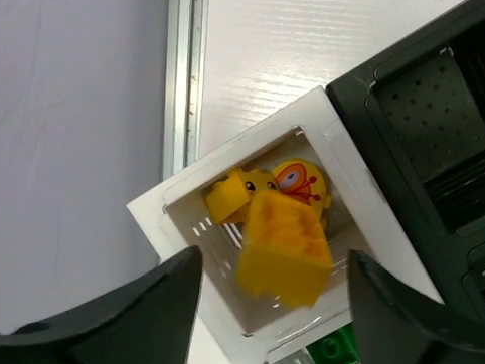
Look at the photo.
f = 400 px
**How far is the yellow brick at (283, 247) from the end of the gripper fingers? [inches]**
0.2

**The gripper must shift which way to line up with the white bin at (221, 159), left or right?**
left

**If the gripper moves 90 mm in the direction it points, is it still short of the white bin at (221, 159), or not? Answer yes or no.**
No

